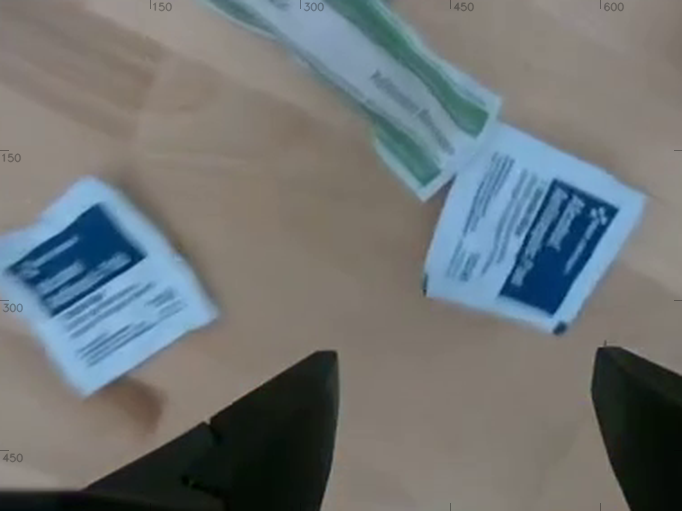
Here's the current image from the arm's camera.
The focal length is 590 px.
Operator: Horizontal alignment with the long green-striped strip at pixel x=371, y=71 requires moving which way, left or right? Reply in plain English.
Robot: left
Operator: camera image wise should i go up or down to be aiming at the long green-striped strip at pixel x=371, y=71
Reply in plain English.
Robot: Go up.
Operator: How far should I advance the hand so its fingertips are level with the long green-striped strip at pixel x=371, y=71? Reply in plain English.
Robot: That'd be 0.048 metres.
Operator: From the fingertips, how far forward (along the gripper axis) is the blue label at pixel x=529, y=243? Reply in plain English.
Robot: Roughly 0.055 metres.
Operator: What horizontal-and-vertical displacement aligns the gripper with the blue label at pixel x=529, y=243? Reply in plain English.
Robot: Just 0.021 metres right and 0.008 metres up.
